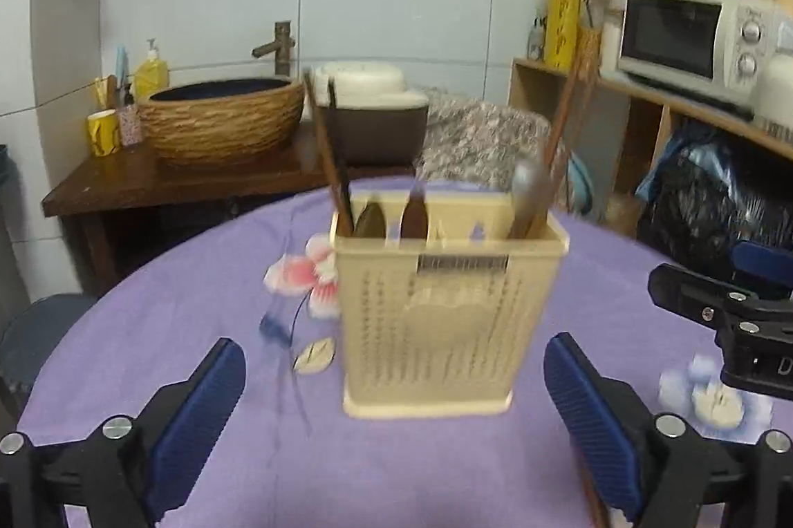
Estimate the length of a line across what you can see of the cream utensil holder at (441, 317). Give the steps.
Real size ≈ 13.1 cm
Opposite edges: (341, 309), (548, 297)
Size in the image = √((548 - 341)² + (309 - 297)²) = 207 px
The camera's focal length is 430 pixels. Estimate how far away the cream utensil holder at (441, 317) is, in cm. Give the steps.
Depth = focal length · real size / size in the image = 430 · 13.1 / 207 = 27.2 cm
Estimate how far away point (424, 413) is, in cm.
30.4
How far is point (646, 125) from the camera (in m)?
1.012
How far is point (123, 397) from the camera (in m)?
0.281
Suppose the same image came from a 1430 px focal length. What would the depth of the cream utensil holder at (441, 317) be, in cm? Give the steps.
Depth = focal length · real size / size in the image = 1430 · 13.1 / 207 = 90.5 cm
